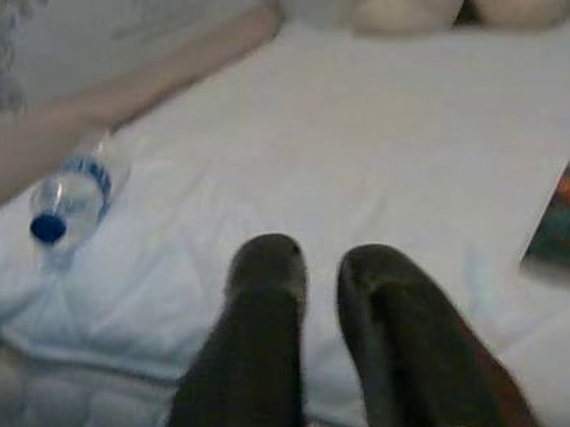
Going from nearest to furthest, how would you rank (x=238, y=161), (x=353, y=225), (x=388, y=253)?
1. (x=388, y=253)
2. (x=353, y=225)
3. (x=238, y=161)

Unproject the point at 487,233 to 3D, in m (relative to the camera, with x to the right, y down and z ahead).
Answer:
(0.182, 0.018, 0.481)

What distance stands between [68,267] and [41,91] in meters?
0.314

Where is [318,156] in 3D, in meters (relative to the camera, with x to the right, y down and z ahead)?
(0.041, -0.070, 0.664)

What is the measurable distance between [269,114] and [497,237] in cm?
44.3

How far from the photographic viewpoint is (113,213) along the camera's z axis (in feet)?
1.872

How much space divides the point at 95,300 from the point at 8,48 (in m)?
0.388

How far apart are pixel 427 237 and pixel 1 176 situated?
46.7 cm

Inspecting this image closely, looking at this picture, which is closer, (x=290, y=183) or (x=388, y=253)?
(x=388, y=253)

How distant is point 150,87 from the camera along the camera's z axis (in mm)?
888

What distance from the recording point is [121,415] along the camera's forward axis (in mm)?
472

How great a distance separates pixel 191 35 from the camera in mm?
1038

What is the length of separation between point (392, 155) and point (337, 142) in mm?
83

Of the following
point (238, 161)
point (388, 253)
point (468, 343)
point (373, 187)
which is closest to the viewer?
point (468, 343)

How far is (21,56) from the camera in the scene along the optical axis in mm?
685

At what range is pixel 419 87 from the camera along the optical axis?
34.55 inches

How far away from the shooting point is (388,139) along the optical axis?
0.698 meters

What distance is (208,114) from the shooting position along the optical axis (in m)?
0.842

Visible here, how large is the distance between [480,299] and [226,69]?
2.658 feet

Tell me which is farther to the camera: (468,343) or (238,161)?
(238,161)

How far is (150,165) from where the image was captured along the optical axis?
67.4 centimetres

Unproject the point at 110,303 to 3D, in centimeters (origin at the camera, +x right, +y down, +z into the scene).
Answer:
(-15.5, 8.0, 47.4)

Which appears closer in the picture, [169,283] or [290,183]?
[169,283]
